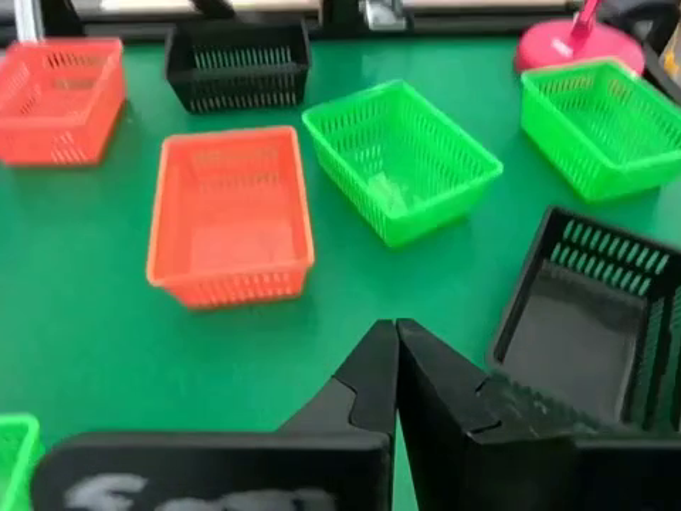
Looking down the gripper's axis, how far ahead of the tips is the red-orange basket at (230, 256)? Answer: Approx. 25.1cm.
What is the separation between the fingertips and the black basket at (599, 325)? Answer: Approx. 28.3cm.
Would the tool's pointing direction hit within 3cm of the bright green basket at (405, 162)? Reply YES or NO. Answer: NO.
Where's the red-orange basket at (230, 256) relative to the claw, left or right? Answer: Left.
distance from camera to the bright green basket at (405, 162)? Answer: Approx. 44.0cm.
